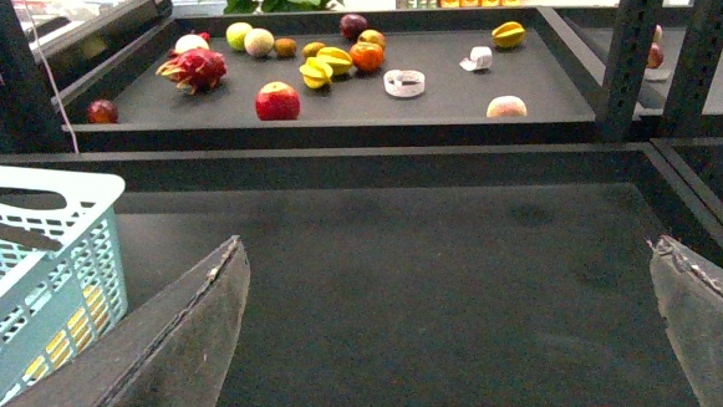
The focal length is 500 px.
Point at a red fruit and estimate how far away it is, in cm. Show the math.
Location: (197, 69)
Opposite edges: (168, 77), (224, 63)
Apparent span = sqrt((224 - 168)**2 + (77 - 63)**2) = 58 px
Real span ~ 13.7 cm
Distance from the camera = focal length * real span / apparent span = 500 * 13.7 / 58 = 118.1 cm
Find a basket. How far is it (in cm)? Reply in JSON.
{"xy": [62, 296], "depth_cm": 49.2}
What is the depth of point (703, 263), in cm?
8.7
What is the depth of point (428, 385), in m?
0.553
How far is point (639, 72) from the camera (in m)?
0.844
